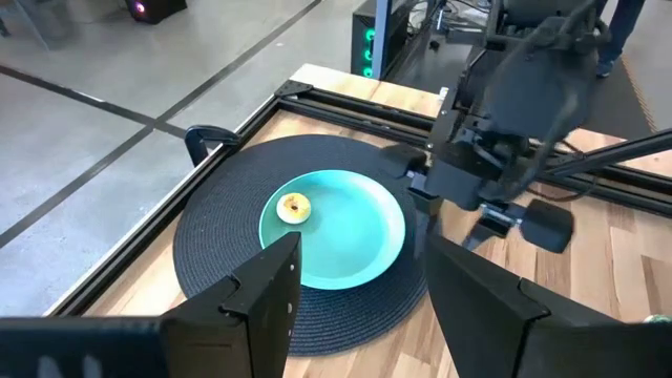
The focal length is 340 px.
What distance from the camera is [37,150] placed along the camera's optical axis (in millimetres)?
2069

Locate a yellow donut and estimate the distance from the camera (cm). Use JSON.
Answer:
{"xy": [293, 208], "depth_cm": 50.7}

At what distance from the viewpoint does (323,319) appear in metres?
0.41

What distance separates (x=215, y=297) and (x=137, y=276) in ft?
1.54

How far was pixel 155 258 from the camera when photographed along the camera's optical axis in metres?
0.47

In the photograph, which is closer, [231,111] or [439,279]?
[439,279]

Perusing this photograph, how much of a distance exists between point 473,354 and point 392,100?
69.4cm

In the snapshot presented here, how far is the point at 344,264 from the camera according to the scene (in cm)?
45.8

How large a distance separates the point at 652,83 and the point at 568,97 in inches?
116.41

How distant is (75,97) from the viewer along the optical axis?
2463 mm

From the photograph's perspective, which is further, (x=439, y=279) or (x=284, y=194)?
(x=284, y=194)

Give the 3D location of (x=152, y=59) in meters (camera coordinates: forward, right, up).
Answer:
(2.830, -1.562, 1.114)

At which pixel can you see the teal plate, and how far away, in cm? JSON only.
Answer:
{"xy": [357, 236], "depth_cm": 48.9}

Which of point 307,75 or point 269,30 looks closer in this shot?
point 307,75

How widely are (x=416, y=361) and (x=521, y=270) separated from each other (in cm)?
19.8

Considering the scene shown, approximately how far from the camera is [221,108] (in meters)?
2.36

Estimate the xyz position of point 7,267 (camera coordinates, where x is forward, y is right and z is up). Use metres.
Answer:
(1.529, -1.502, -0.342)

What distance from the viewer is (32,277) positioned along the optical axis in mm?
1492

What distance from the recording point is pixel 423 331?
0.40 m
